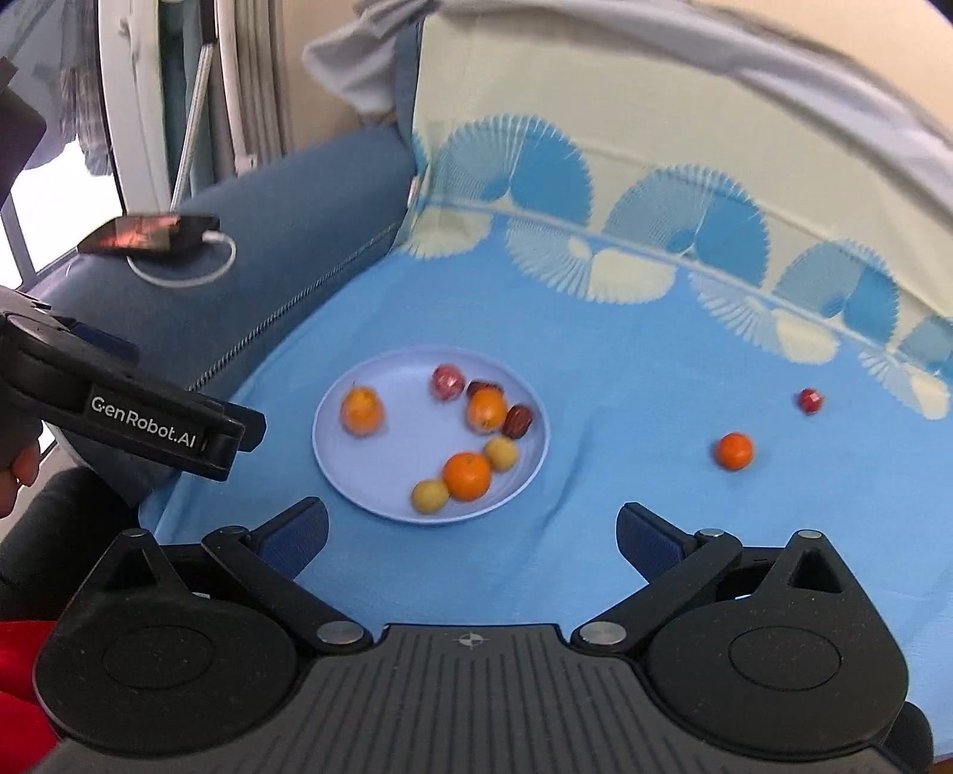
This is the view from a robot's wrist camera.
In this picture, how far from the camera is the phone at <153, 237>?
320 millimeters
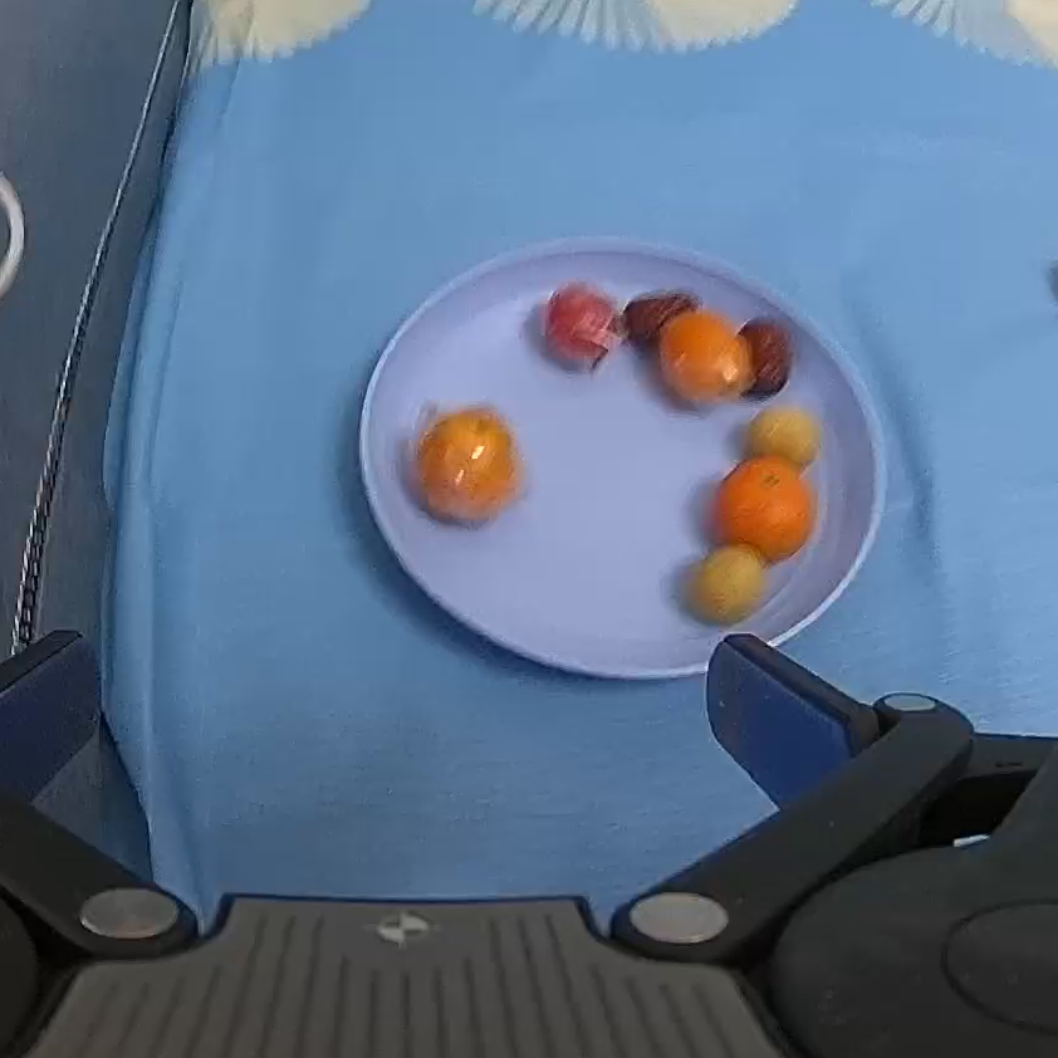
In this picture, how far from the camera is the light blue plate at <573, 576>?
333 millimeters
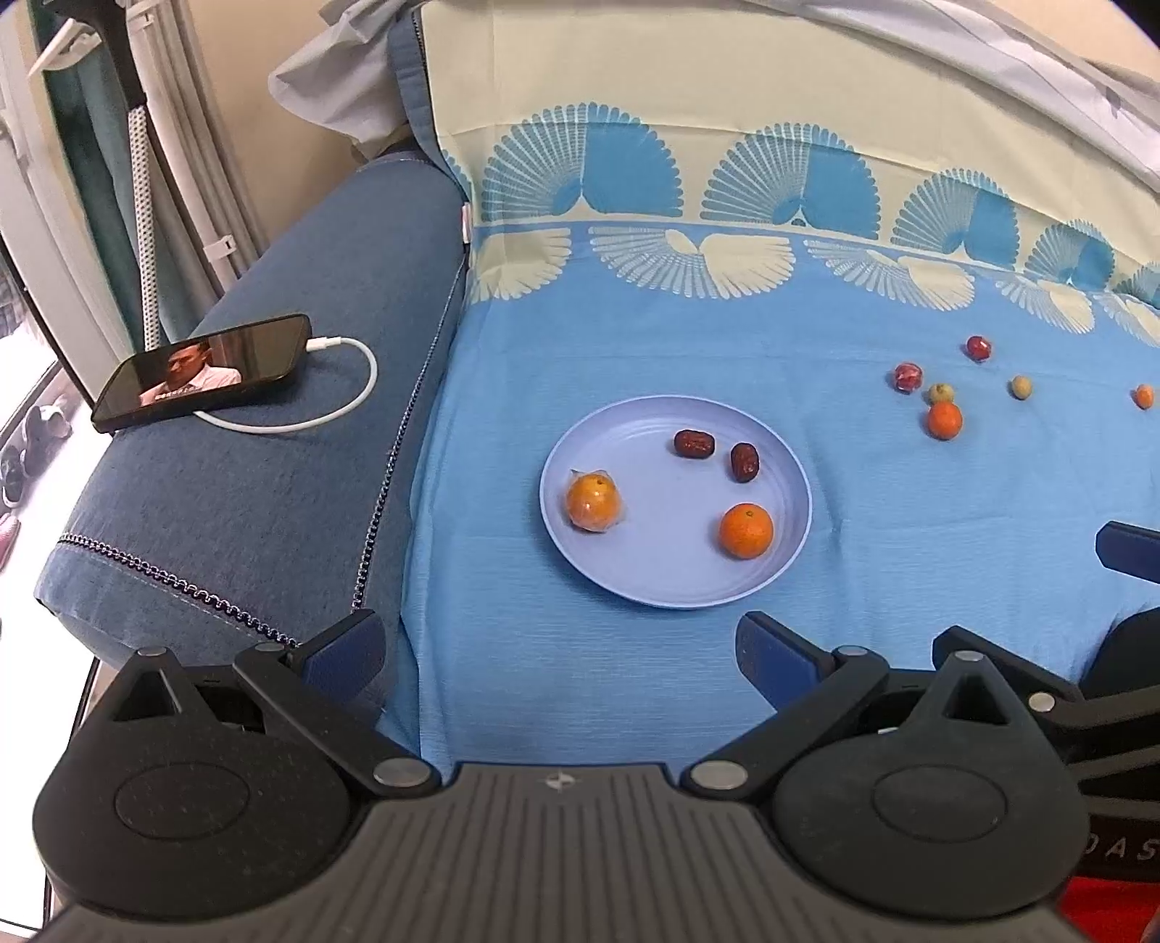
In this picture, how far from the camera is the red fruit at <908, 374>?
457 millimeters
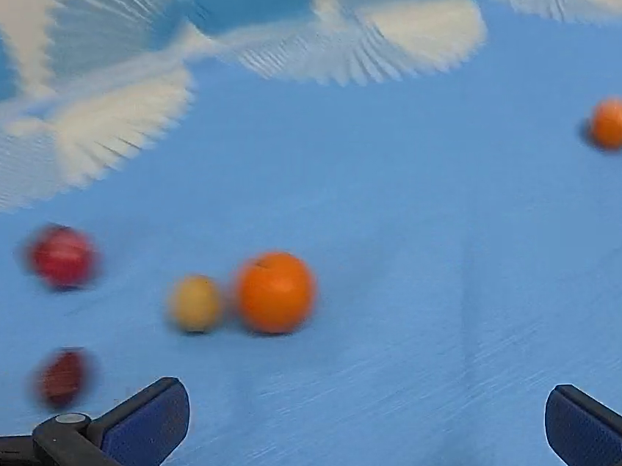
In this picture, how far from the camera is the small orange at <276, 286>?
240 millimeters
